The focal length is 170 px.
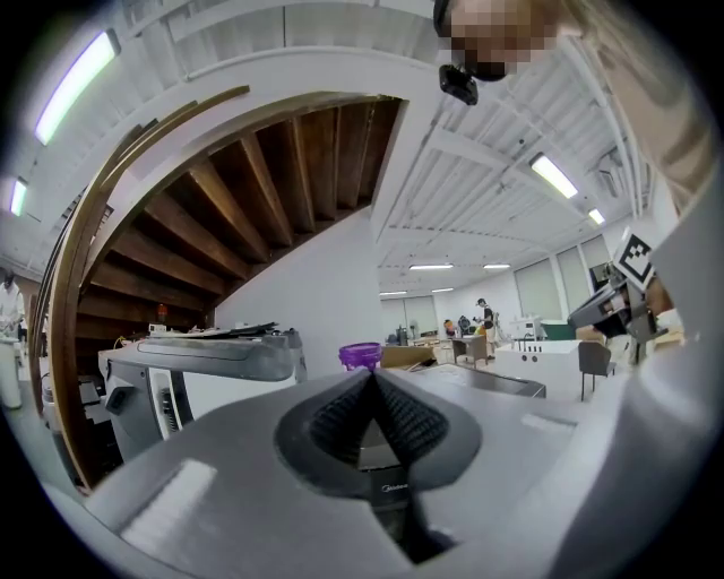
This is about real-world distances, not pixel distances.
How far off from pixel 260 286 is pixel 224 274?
35.9 cm

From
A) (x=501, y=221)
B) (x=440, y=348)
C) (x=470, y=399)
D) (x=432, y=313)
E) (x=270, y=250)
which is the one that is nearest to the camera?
(x=470, y=399)

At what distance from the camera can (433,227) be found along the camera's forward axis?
9.084 ft

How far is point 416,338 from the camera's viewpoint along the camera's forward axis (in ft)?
17.042

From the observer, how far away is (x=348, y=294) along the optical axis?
1.724 metres

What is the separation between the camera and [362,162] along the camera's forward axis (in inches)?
48.49

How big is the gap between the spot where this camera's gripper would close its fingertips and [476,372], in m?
0.705

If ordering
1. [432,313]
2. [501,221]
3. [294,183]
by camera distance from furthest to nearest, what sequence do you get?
[432,313], [501,221], [294,183]

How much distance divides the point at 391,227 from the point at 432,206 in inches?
29.05

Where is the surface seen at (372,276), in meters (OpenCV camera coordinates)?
(0.075, -0.115, 1.844)

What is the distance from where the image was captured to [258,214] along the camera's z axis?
105.8cm

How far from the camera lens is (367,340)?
1.681 meters

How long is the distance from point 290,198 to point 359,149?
2.161 feet

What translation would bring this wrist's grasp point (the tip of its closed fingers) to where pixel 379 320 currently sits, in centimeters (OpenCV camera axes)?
(13.6, 30.2, 165.6)

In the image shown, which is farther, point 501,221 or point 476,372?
point 501,221

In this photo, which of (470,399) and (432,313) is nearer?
(470,399)

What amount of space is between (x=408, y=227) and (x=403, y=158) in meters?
1.583

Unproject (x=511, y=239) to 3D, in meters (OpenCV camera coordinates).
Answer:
(3.388, -1.113, 3.159)

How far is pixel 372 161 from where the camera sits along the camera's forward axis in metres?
1.379

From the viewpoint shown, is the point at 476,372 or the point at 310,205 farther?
the point at 310,205

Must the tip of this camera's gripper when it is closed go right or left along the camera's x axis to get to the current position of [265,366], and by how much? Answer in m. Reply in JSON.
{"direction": "left", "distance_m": 0.276}

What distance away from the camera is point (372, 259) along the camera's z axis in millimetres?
1887

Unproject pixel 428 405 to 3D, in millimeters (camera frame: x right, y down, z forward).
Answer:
(28, 53, 64)

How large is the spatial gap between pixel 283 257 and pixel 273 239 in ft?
0.762

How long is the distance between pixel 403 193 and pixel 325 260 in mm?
1070

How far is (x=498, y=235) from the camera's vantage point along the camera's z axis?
3.032 meters

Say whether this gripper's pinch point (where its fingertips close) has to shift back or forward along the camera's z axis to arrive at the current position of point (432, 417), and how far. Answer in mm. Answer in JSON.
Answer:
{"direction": "back", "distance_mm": 50}
